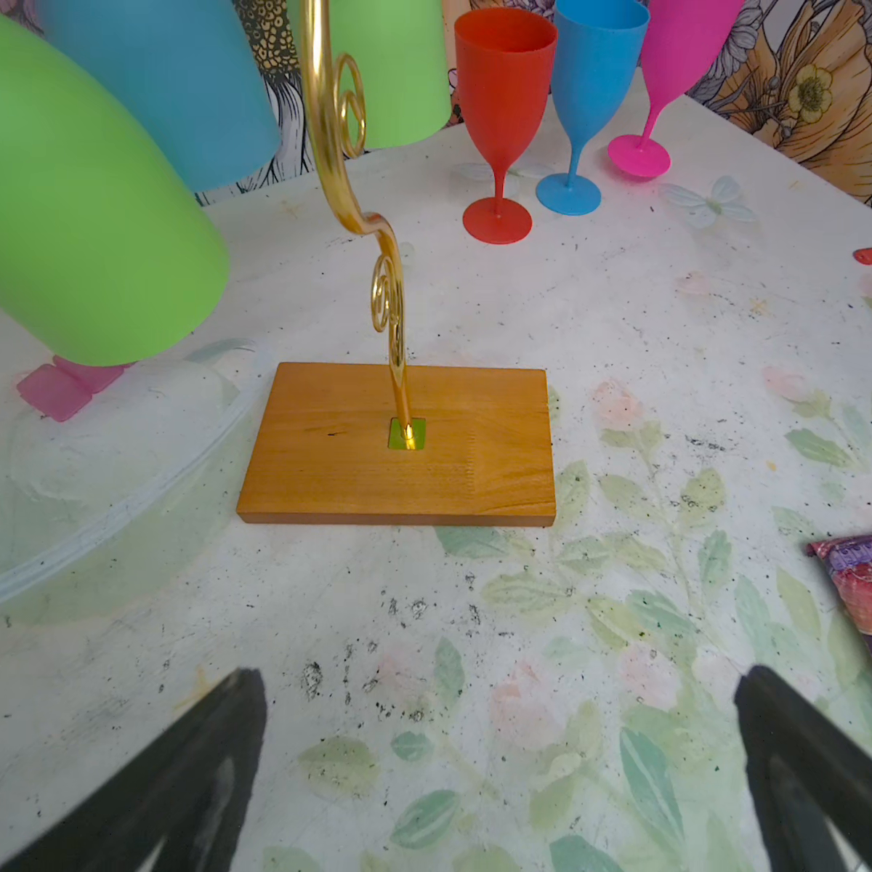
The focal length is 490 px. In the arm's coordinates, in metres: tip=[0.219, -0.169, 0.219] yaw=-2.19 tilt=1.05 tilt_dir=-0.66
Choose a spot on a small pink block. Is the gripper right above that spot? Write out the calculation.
Small pink block: pixel (65, 384)
Going straight down, the gripper lands at: (482, 741)
Offset right in the picture ≈ -0.324 m
Offset up in the picture ≈ 0.219 m
Picture right, in the arm's axes = (cos(yaw), sin(yaw)) = (cos(-2.19), sin(-2.19)) = (-0.580, -0.814)
Picture up, in the arm's axes = (-sin(yaw), cos(yaw)) = (0.814, -0.580)
Move = offset right × picture right + offset up × picture up = -0.324 × (-0.580, -0.814) + 0.219 × (0.814, -0.580) = (0.366, 0.137) m
Target = tip + move = (0.219, -0.169) + (0.366, 0.137) = (0.585, -0.032) m
Distance to move = √(0.366² + 0.137²) = 0.391 m
Lined up (within 0.02 m)? 0.391 ≥ 0.02, so no
